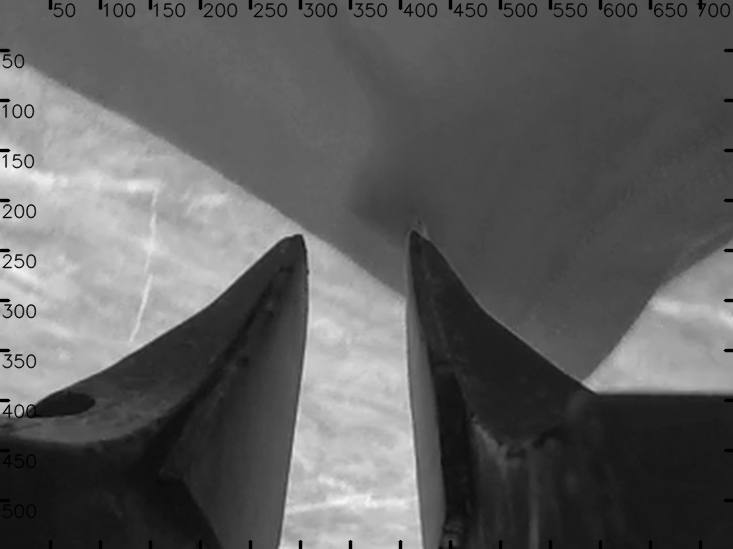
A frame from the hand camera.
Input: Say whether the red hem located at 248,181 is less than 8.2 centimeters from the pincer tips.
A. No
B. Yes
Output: B. Yes
